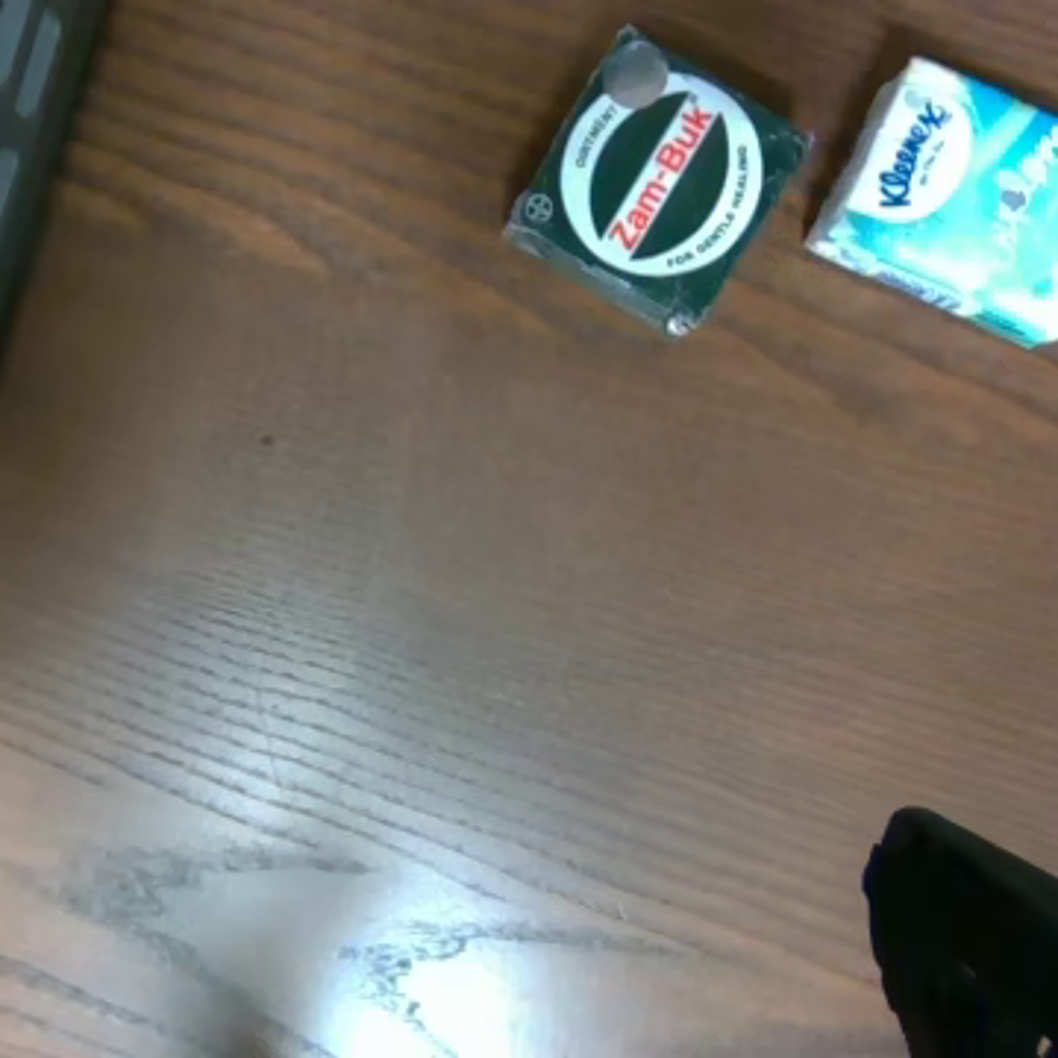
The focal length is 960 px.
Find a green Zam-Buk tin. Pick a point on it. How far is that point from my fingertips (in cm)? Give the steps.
Where the fingertips would meet: at (385, 869), depth ≈ 9.5 cm
Green Zam-Buk tin: at (671, 160), depth ≈ 26.3 cm
Forward = object depth - fingertip depth = 26.3 - 9.5 = 16.8 cm
Right of the fingertips ≈ 7.7 cm
Down from the fingertips ≈ -13.6 cm
Distance = sqrt(forward^2 + right^2 + down^2) = sqrt(16.8^2 + 7.7^2 + (-13.6)^2) = 22.9 cm
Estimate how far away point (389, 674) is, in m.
0.309
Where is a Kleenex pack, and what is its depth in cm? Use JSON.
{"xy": [985, 204], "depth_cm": 25.8}
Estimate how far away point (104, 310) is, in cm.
30.3
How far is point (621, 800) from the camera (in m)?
0.309
